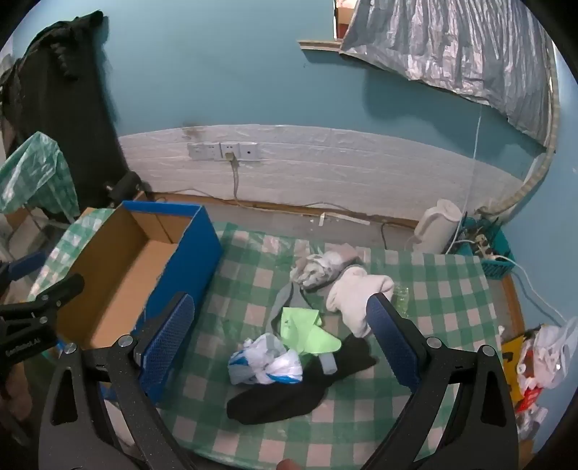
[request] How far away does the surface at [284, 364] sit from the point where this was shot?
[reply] 9.3 in.
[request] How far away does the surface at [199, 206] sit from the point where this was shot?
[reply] 13.0 in.
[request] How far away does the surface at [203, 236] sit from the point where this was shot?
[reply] 13.3 in.
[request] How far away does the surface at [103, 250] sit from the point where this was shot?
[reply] 13.5 in.
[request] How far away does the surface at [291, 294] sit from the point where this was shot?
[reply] 14.2 in.
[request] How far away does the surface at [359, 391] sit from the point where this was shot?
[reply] 9.9 in.
